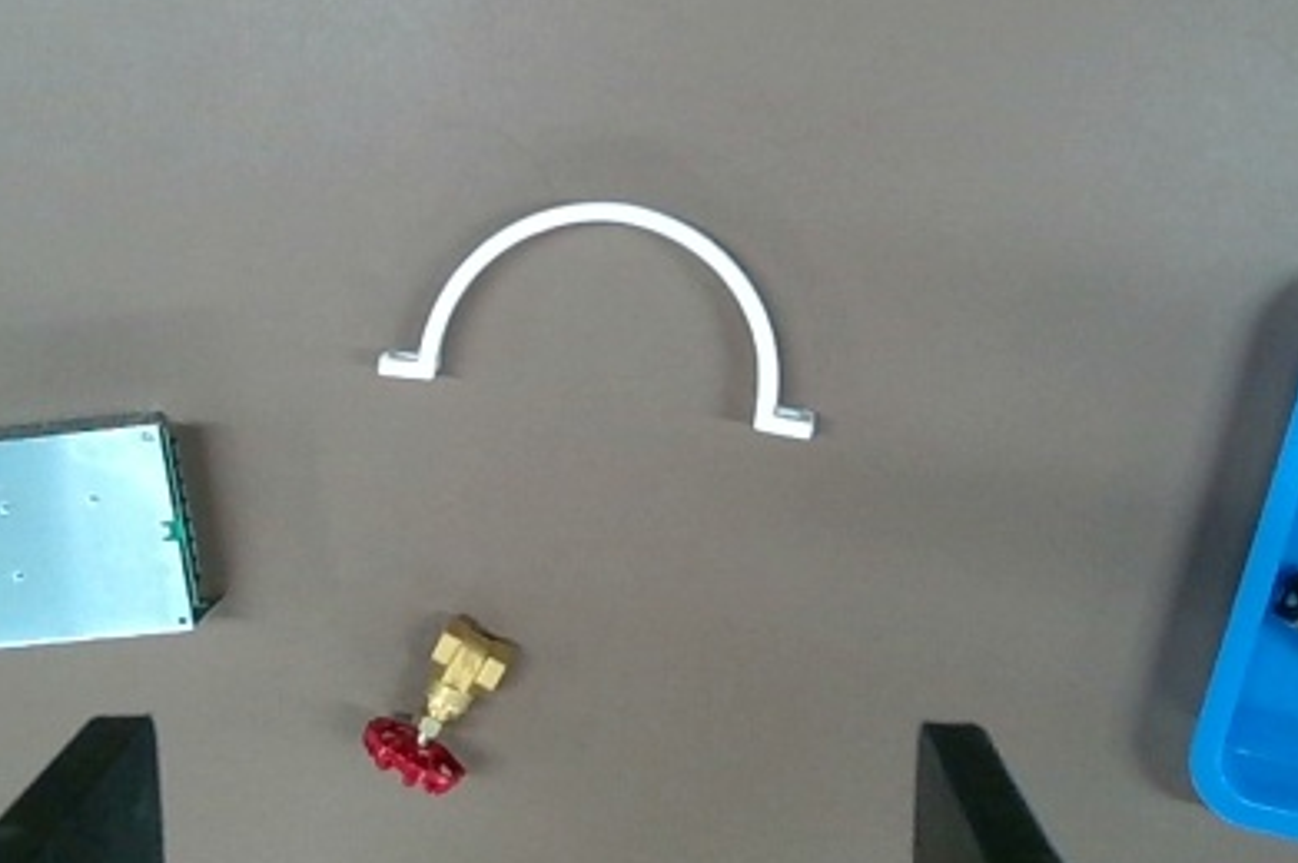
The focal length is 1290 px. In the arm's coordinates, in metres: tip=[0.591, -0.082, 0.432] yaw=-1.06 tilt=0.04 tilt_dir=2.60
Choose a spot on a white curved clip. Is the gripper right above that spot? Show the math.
White curved clip: at (403, 366)
Spot straight below the gripper: (633, 337)
Gap right in the image ~ -0.103 m
Gap up in the image ~ -0.009 m
Image right, in the arm's axes = (cos(yaw), sin(yaw)) = (cos(-1.06), sin(-1.06)) = (0.489, -0.872)
Image up, in the arm's axes = (-sin(yaw), cos(yaw)) = (0.872, 0.489)
Move = gap right * image right + gap up * image up = -0.103 * (0.489, -0.872) + (-0.009) * (0.872, 0.489) = (-0.058, 0.085) m
Target = tip + move = (0.591, -0.082) + (-0.058, 0.085) = (0.533, 0.003) m
Length of the move = sqrt((-0.058)**2 + 0.085**2) = 0.103 m
Lined up (within 0.02 m)? 0.103 >= 0.02, so no
